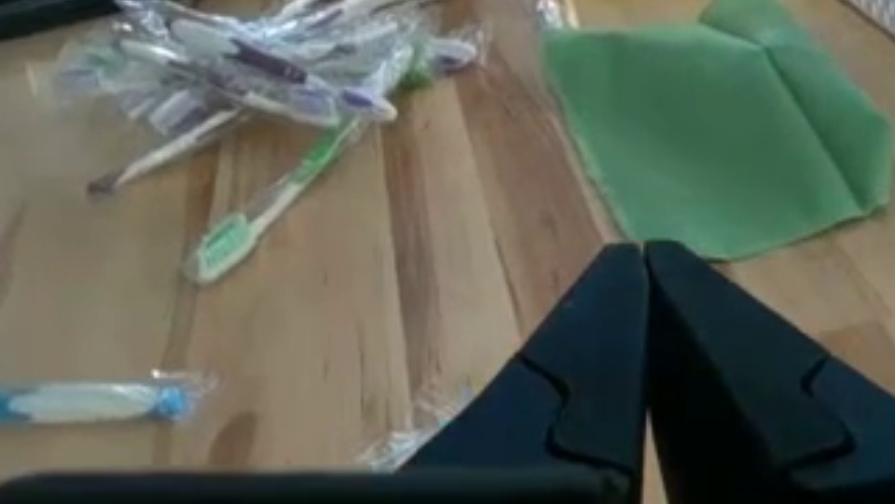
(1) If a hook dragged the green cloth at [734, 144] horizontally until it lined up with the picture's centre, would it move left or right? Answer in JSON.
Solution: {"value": "left"}
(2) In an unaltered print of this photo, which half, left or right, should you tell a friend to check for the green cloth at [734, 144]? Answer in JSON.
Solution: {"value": "right"}
